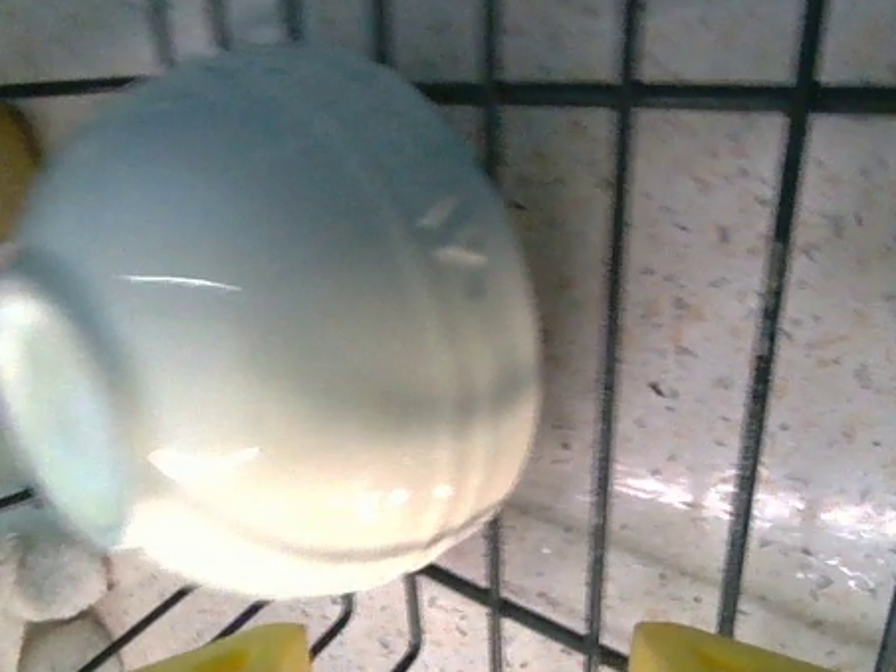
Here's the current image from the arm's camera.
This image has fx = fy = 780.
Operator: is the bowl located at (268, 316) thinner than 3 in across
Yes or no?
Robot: no
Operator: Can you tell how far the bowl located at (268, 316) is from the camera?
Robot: about 4.4 in
